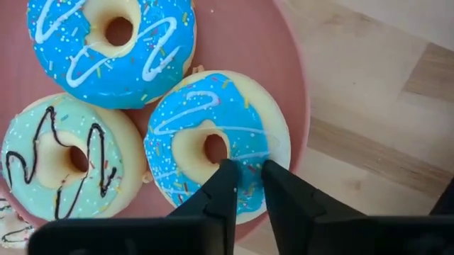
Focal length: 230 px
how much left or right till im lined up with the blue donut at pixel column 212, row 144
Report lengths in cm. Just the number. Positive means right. -1.9
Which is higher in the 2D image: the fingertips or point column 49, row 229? the fingertips
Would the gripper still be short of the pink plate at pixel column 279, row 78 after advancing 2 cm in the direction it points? yep
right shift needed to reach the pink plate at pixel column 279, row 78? yep
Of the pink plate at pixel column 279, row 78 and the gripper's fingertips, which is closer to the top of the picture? the pink plate at pixel column 279, row 78
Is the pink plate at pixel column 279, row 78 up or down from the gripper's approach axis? up
